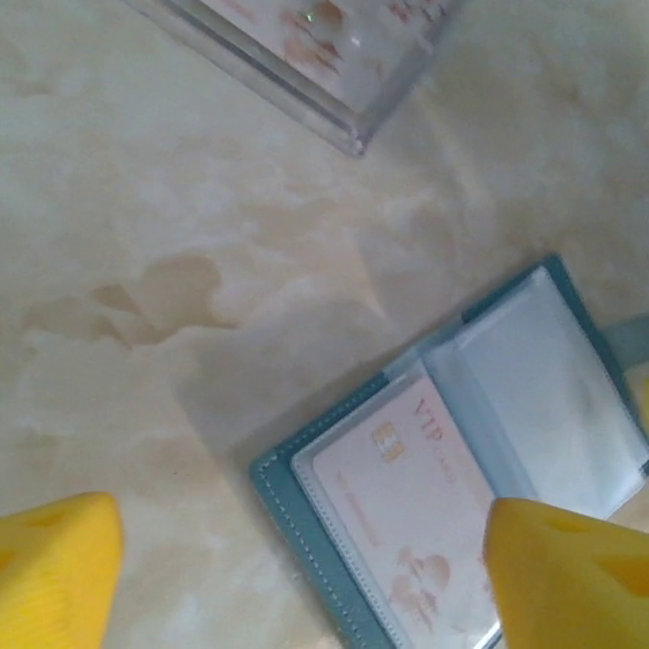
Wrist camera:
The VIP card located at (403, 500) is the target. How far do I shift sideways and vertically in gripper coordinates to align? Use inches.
1.3 right; 2.2 down
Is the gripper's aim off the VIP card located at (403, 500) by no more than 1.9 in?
no
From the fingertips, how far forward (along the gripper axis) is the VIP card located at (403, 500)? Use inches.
2.5
